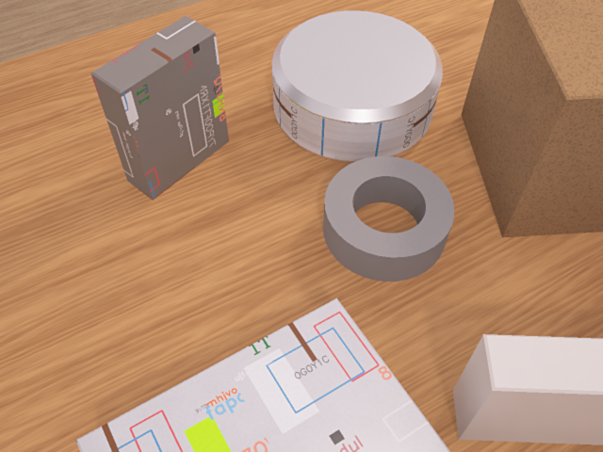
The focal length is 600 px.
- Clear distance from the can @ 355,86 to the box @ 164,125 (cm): 2.7
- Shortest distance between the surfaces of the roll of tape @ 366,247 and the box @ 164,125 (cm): 6.5
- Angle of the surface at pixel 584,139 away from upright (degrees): 0
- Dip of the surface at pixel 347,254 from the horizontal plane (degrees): 90
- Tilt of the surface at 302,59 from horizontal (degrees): 0
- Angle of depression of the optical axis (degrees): 53
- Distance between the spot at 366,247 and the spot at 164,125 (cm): 10.3
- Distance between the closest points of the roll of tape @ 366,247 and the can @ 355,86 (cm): 1.0
